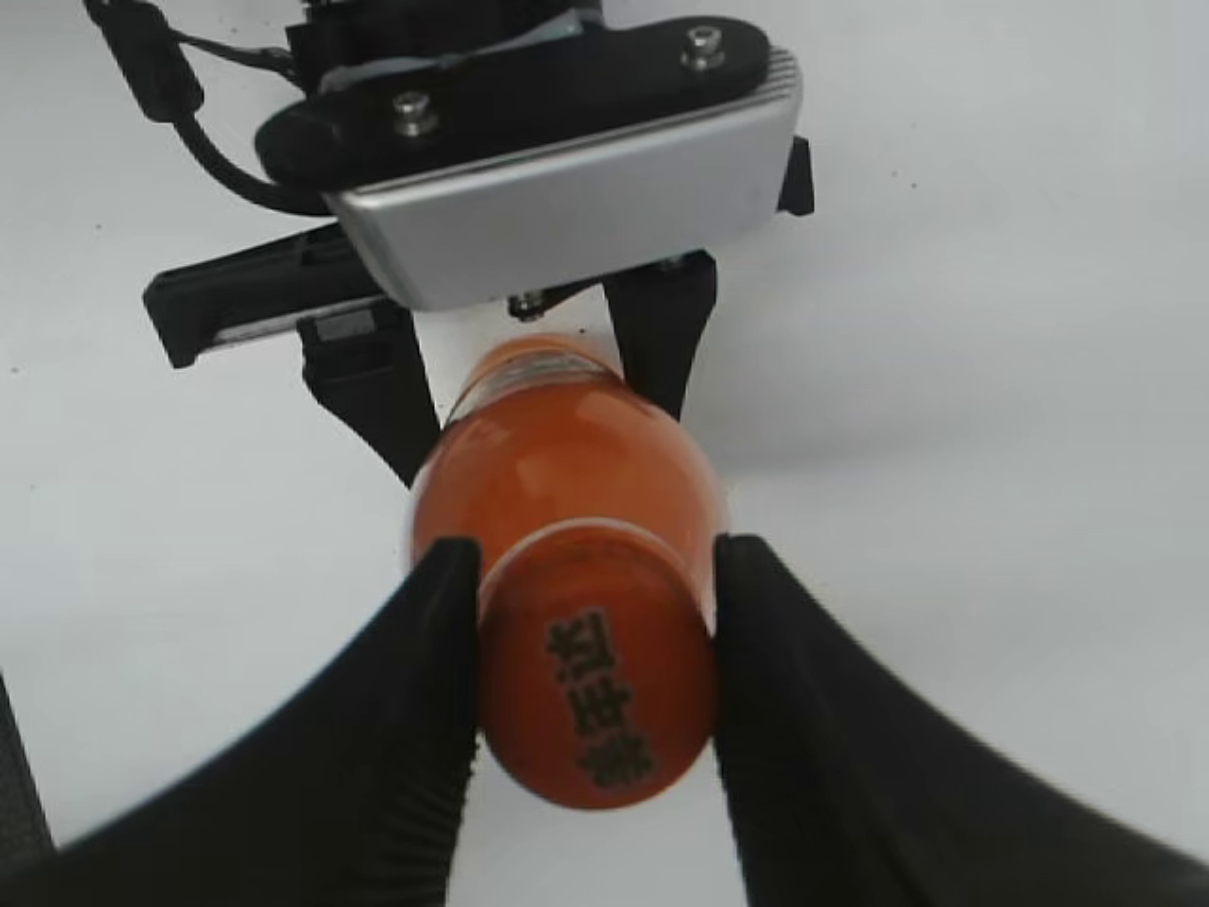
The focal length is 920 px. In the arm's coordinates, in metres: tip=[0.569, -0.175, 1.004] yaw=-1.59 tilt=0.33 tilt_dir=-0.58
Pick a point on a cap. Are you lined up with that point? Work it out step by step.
Cap: at (595, 662)
Where the gripper would land: (599, 613)
Offset right in the picture: about -0.003 m
Offset up in the picture: about 0.000 m
Picture right, in the arm's axes = (cos(yaw), sin(yaw)) = (cos(-1.59), sin(-1.59)) = (-0.019, -1.000)
Picture up, in the arm's axes = (-sin(yaw), cos(yaw)) = (1.000, -0.019)
Move = offset right * picture right + offset up * picture up = -0.003 * (-0.019, -1.000) + 0.000 * (1.000, -0.019) = (0.000, 0.003) m
New position = tip + move = (0.569, -0.175) + (0.000, 0.003) = (0.569, -0.172) m
Distance to move = sqrt(0.000^2 + 0.003^2) = 0.003 m
Lined up (within 0.02 m)? 0.003 < 0.02, so yes
